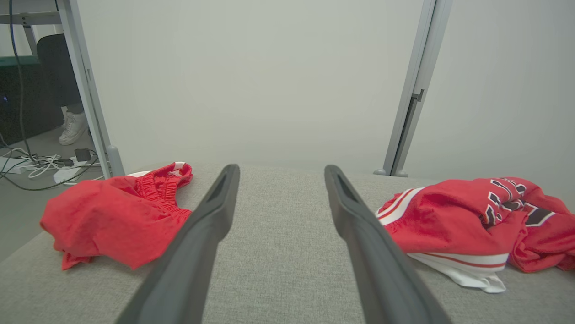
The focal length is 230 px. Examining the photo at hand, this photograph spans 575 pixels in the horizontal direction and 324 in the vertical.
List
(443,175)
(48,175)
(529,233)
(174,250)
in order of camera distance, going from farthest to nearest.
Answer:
(48,175) → (443,175) → (529,233) → (174,250)

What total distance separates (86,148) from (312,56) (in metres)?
1.254

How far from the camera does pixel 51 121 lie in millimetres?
1469

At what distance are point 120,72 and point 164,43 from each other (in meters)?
0.189

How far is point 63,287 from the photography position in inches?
8.12

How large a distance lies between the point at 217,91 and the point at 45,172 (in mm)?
1070

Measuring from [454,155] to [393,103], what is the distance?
269mm

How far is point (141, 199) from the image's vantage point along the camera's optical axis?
243mm

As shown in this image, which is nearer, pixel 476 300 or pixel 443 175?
pixel 476 300

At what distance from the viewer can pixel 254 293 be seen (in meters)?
0.211

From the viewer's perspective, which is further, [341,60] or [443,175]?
[443,175]

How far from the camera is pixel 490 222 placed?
23.9 centimetres

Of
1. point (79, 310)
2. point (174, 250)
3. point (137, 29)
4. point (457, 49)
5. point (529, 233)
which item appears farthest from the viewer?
point (137, 29)

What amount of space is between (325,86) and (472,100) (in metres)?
0.420

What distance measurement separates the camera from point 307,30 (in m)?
0.588

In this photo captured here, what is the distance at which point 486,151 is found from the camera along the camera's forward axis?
2.197ft

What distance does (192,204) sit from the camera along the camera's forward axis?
12.92 inches

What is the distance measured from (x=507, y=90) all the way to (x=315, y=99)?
21.14 inches

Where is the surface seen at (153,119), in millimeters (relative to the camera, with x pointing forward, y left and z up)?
(748, 454, 144)

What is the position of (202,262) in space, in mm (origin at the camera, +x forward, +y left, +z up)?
(66, 25, -29)

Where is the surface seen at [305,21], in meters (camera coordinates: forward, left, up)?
(0.579, -0.048, 0.372)

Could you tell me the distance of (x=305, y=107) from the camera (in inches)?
26.64

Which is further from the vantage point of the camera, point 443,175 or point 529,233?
point 443,175
